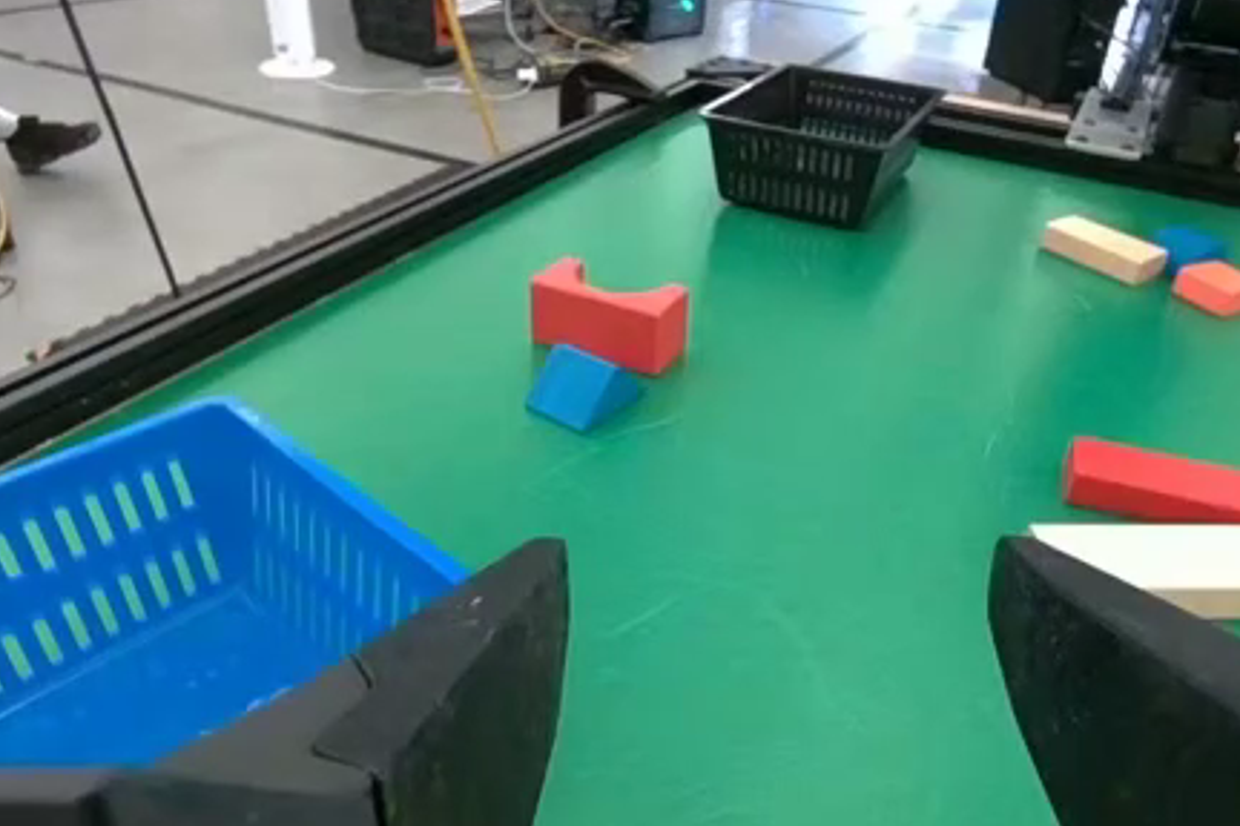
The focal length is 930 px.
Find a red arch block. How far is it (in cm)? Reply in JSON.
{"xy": [630, 325], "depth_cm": 37.6}
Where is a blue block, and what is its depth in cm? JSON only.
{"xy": [584, 391], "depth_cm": 35.3}
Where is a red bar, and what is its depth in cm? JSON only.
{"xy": [1138, 483], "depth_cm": 31.9}
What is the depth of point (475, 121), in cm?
342.9
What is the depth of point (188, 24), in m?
4.39
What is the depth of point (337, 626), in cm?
23.9
